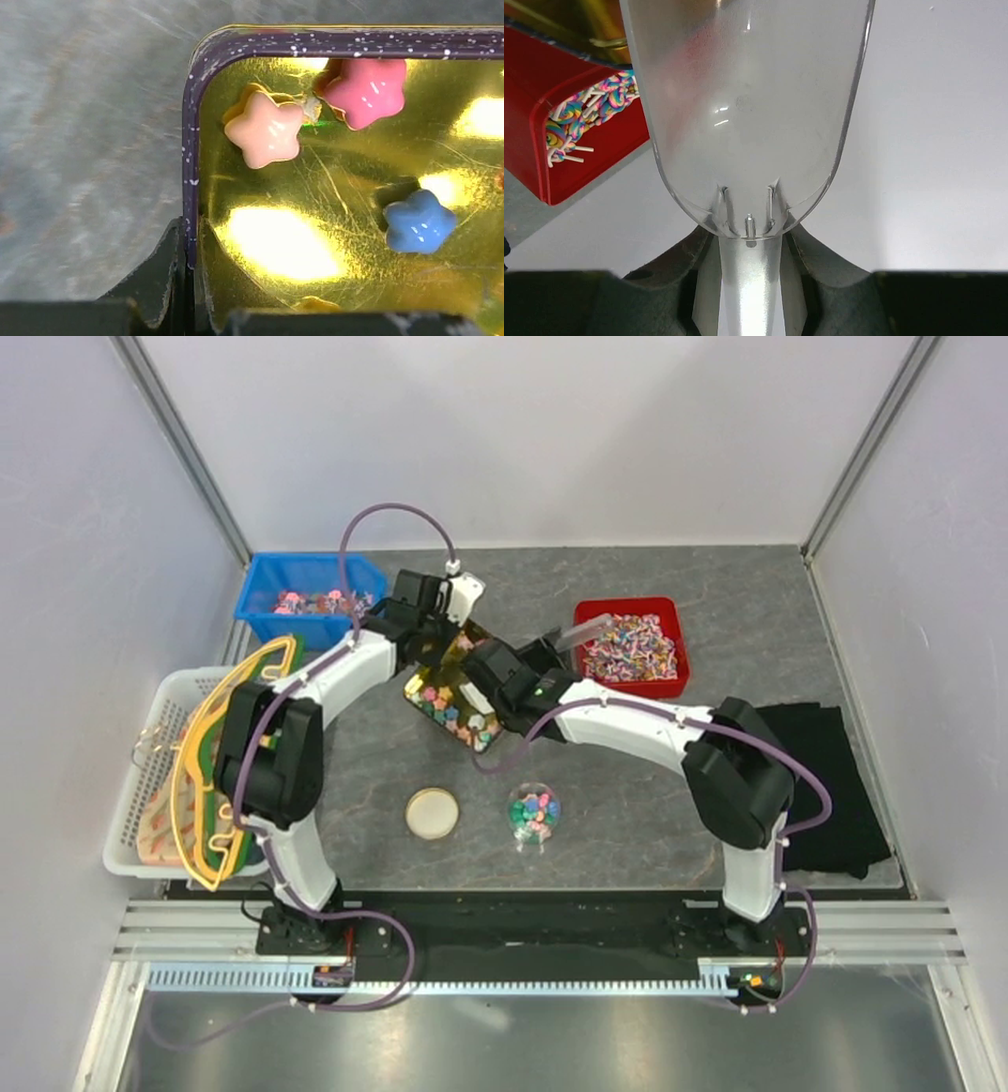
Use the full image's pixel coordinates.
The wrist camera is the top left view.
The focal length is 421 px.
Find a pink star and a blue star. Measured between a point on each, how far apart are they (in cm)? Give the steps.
Pink star: pixel (364, 91), depth ≈ 12.3 cm
Blue star: pixel (417, 222), depth ≈ 14.2 cm
Difference in the image plane ≈ 4.8 cm
Depth difference = 14.2 − 12.3 = 1.9 cm
Straight-line distance = √(difference in the image plane² + depth difference²) = √(4.8² + 1.9²) = 5.2 cm
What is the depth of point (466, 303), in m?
0.17
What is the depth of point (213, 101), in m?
0.14
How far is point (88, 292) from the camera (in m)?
0.25
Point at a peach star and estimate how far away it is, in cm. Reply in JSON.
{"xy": [265, 128], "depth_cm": 13.2}
